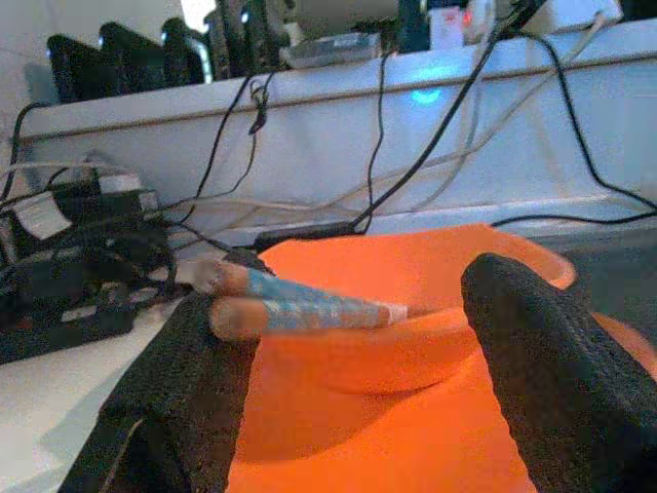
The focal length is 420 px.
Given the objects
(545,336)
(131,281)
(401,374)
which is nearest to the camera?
(545,336)

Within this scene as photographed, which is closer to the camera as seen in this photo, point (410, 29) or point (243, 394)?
point (243, 394)

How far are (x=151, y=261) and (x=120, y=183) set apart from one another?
120mm

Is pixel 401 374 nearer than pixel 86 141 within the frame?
Yes

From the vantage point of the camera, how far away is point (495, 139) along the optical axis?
54.3 centimetres

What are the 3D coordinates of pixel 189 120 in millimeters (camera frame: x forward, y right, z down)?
(596, -205, -181)

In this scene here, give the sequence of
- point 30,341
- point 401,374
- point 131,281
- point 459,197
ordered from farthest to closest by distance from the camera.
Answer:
point 459,197 > point 131,281 > point 30,341 > point 401,374

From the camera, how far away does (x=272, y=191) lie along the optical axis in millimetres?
599

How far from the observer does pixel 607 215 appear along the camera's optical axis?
0.538 meters

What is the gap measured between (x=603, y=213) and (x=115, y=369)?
0.580 metres

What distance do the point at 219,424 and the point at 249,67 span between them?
62.0cm

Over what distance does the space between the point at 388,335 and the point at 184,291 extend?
0.335m

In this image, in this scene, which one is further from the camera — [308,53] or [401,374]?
[308,53]

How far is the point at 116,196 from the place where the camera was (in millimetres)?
532

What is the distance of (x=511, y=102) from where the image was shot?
52.6 centimetres

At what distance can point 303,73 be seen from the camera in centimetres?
53.9

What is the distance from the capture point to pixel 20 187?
0.608m

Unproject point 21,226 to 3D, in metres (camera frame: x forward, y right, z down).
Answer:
(0.483, -0.364, -0.024)

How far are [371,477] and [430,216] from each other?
44.6cm

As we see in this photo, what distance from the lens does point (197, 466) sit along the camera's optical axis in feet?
0.213

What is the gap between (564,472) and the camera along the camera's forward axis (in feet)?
0.208

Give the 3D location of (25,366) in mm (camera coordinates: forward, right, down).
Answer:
(325, -242, 94)

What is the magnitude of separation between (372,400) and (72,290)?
28.0cm
